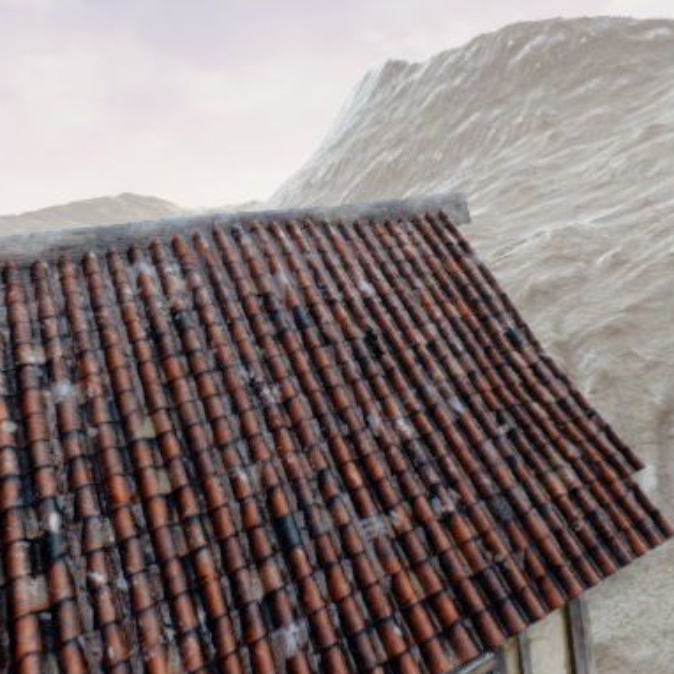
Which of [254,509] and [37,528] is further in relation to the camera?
[254,509]

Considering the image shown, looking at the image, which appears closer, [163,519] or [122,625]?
[122,625]

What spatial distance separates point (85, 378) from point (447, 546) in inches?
112

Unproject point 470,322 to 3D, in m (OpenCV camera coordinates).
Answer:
(1.32, -0.18, 5.80)

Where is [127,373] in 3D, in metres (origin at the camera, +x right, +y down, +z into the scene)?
(-1.57, 0.25, 4.19)

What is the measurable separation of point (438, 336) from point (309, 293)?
1.33 metres

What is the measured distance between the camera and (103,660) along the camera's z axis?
10.6ft

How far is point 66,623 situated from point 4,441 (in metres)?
1.17

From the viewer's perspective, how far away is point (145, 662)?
3.29m

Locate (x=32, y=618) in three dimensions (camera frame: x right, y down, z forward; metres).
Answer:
(-1.67, 1.51, 3.19)

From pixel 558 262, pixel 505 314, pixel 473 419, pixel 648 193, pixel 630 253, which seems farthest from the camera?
pixel 648 193

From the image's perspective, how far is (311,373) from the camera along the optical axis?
188 inches

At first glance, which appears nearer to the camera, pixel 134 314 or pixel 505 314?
pixel 134 314

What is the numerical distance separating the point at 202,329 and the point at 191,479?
1.24m

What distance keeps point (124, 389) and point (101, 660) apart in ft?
5.36

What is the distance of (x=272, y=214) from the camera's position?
5590mm

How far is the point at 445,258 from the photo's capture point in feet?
20.5

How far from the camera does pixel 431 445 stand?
15.7 ft

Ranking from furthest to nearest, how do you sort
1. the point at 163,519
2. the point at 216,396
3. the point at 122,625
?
the point at 216,396 → the point at 163,519 → the point at 122,625

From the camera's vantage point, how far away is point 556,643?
16.6ft

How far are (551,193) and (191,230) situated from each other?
2383 inches

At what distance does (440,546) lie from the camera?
168 inches

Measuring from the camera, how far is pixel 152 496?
12.4 ft
